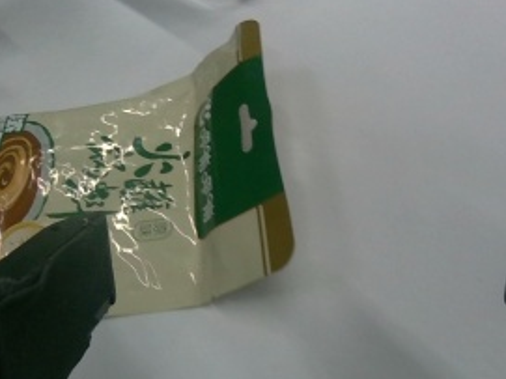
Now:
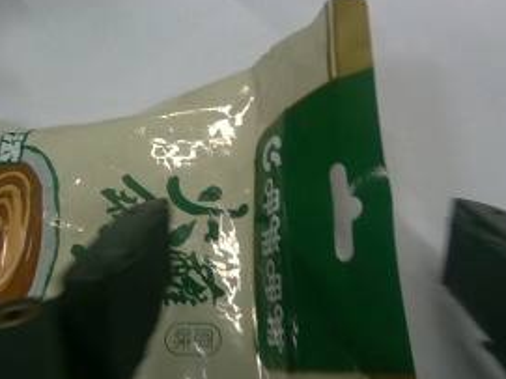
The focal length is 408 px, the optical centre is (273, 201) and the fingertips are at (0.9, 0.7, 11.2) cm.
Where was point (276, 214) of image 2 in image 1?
[208, 145]
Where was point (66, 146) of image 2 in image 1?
[59, 120]
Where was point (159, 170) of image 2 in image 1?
[128, 132]
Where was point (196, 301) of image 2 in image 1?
[154, 207]
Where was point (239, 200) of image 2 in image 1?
[184, 149]
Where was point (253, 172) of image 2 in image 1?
[193, 130]
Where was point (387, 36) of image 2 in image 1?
[282, 59]
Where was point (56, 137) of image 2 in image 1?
[51, 114]
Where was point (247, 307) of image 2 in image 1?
[190, 206]
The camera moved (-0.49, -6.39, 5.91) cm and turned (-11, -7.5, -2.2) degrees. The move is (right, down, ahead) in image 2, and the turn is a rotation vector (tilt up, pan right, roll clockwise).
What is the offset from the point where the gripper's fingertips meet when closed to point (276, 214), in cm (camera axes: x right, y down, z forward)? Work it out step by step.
Match in image 1: (208, 145)
Lens distortion: small
With the camera's turn undone = (208, 145) rotated by (11, 7.5, 2.2) degrees = (264, 62)
Disparity in y = 62 - 214 = -152 px
Pixels from centre = 62 - 201 = -139 px
Depth = (focal length · move down - pixels from centre · move ahead) / disparity = (408 · (-6.39) - (-139) · 5.91) / (-152) = (-2607.12 - (-821.49)) / (-152) = -1785.63 / (-152) = 11.7 cm
Right of the camera = (x - centre x) · depth / focal length = (276 - 273) · 11.7 / 408 = 0.1 cm
Down from the camera = (y - centre y) · depth / focal length = (214 - 201) · 11.7 / 408 = 0.4 cm
Offset = (right, down, depth) - fingertips = (0.1, 0.4, 11.7) - (0.9, 0.7, 11.2) = (-0.8, -0.3, 0.5) cm
Is that point where the fingertips would close? maybe
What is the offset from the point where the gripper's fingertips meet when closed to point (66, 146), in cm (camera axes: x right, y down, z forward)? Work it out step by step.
Match in image 1: (59, 120)
Lens distortion: small
With the camera's turn undone = (59, 120) rotated by (11, 7.5, 2.2) degrees = (118, 34)
Disparity in y = 34 - 146 = -112 px
Pixels from centre = 34 - 201 = -167 px
Depth = (focal length · move down - pixels from centre · move ahead) / disparity = (408 · (-6.39) - (-167) · 5.91) / (-112) = (-2607.12 - (-986.97)) / (-112) = -1620.15 / (-112) = 14.5 cm
Right of the camera = (x - centre x) · depth / focal length = (66 - 273) · 14.5 / 408 = -7.4 cm
Down from the camera = (y - centre y) · depth / focal length = (146 - 201) · 14.5 / 408 = -2.0 cm
Offset = (right, down, depth) - fingertips = (-7.4, -2.0, 14.5) - (0.9, 0.7, 11.2) = (-8.3, -2.7, 3.3) cm
Is that point where the fingertips would close? no
